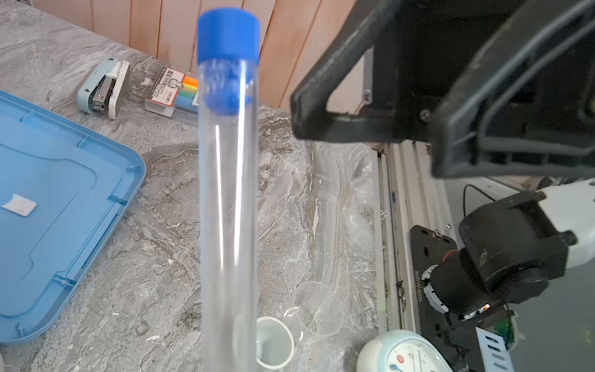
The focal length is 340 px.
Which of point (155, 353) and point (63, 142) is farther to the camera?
point (63, 142)

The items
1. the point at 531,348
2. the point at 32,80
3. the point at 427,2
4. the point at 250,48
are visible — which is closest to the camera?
the point at 250,48

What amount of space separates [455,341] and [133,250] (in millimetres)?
381

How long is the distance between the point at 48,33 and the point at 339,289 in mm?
568

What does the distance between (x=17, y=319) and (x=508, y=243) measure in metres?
0.46

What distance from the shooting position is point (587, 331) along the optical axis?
54.7 cm

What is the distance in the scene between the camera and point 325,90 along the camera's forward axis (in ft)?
0.41

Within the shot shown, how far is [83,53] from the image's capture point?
497mm

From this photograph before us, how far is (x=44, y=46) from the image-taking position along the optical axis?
1.541ft

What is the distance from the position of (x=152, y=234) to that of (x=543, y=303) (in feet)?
1.81

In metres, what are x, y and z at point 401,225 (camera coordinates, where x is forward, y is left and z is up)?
(0.537, -0.146, -0.058)

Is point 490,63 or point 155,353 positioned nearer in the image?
point 490,63

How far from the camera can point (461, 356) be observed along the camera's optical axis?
16.14 inches

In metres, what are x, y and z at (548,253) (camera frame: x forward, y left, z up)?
(0.363, -0.227, -0.062)

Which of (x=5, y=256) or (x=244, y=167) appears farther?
(x=5, y=256)

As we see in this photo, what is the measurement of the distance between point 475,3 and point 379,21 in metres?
0.04

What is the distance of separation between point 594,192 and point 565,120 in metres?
0.31

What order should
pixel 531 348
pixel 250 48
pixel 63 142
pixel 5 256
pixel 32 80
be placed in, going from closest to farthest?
pixel 250 48, pixel 5 256, pixel 63 142, pixel 32 80, pixel 531 348

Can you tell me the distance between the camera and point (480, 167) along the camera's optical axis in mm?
108

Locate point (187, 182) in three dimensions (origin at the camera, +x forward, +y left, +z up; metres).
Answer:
(0.419, 0.145, 0.003)

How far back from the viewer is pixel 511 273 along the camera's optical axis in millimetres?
388

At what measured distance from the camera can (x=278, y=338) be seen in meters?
0.32

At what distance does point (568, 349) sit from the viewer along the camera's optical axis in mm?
508
